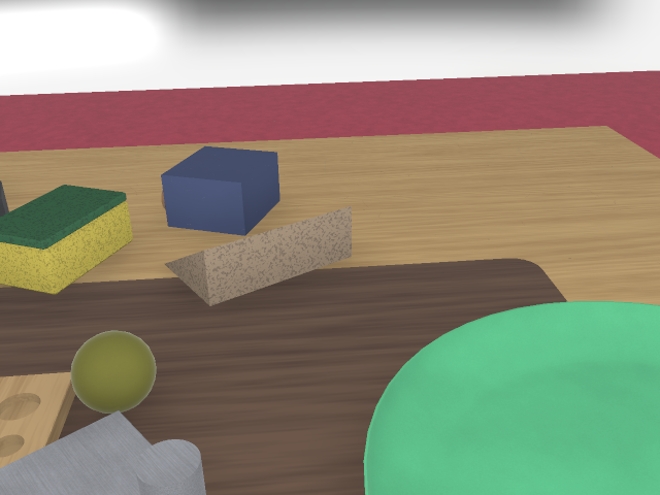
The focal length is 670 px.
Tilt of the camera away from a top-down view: 64°
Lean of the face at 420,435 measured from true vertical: 68°
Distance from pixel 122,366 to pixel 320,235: 0.179 m
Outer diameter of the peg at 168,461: 0.020 m
